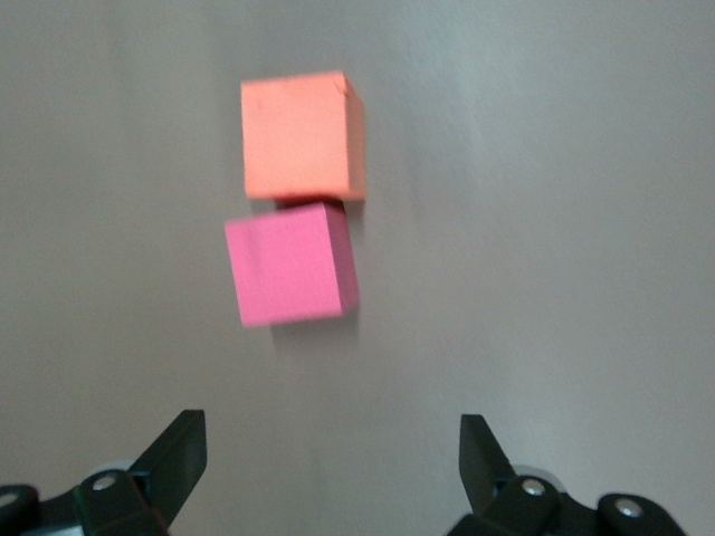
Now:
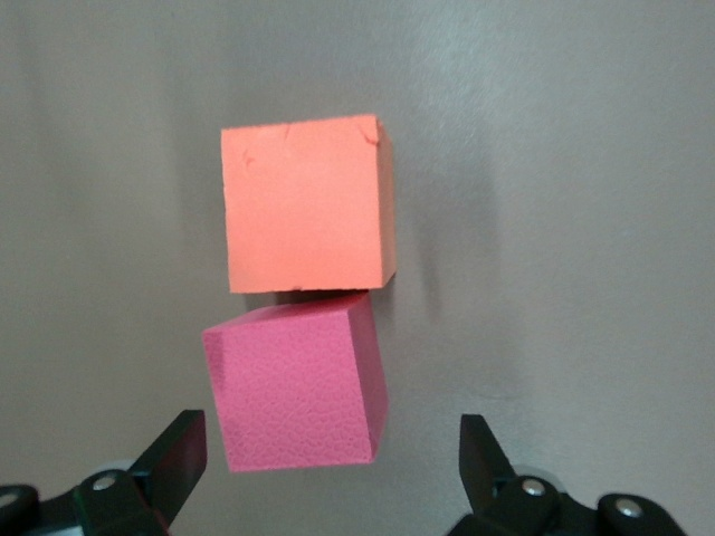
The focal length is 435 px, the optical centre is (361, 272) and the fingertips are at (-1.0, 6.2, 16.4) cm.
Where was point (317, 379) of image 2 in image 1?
[304, 255]
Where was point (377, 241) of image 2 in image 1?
[345, 161]
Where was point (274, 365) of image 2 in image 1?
[275, 246]
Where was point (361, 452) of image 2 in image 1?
[334, 306]
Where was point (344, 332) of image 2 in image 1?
[323, 224]
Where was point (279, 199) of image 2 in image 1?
[279, 131]
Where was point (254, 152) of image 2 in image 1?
[263, 98]
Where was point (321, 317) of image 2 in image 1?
[308, 215]
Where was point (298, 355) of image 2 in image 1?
[291, 239]
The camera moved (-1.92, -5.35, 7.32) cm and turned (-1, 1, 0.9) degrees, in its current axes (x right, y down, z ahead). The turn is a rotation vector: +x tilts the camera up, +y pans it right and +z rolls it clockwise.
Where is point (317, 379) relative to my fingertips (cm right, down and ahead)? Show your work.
Match in image 1: (304, 255)
Lens distortion: small
Corrected for the turn = (304, 255) rotated by (1, -1, -0.9) degrees = (296, 248)
Shift in y = 248 - 379 = -131 px
Pixels from centre = 248 - 272 = -24 px
Depth = (focal length * move down - pixels from centre * move ahead) / shift = (435 * (-5.35) - (-24) * 7.32) / (-131) = (-2327.25 - (-175.68)) / (-131) = -2151.57 / (-131) = 16.4 cm
Right of the camera = (x - centre x) * depth / focal length = (317 - 361) * 16.4 / 435 = -1.7 cm
Down from the camera = (y - centre y) * depth / focal length = (379 - 272) * 16.4 / 435 = 4.0 cm
From the fingertips = (right, down, depth) - fingertips = (-1.7, 4.0, 16.4) - (-1.0, 6.2, 16.4) = (-0.7, -2.2, 0.0) cm
Between the fingers? no
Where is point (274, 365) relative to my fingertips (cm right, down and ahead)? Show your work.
Match in image 1: (275, 246)
Lens distortion: small
Corrected for the turn = (275, 246) rotated by (1, -1, -0.9) degrees = (267, 240)
Shift in y = 240 - 365 = -125 px
Pixels from centre = 240 - 272 = -32 px
Depth = (focal length * move down - pixels from centre * move ahead) / shift = (435 * (-5.35) - (-32) * 7.32) / (-125) = (-2327.25 - (-234.24)) / (-125) = -2093.01 / (-125) = 16.7 cm
Right of the camera = (x - centre x) * depth / focal length = (274 - 361) * 16.7 / 435 = -3.3 cm
Down from the camera = (y - centre y) * depth / focal length = (365 - 272) * 16.7 / 435 = 3.6 cm
From the fingertips = (right, down, depth) - fingertips = (-3.3, 3.6, 16.7) - (-1.0, 6.2, 16.4) = (-2.3, -2.6, 0.3) cm
Between the fingers? no
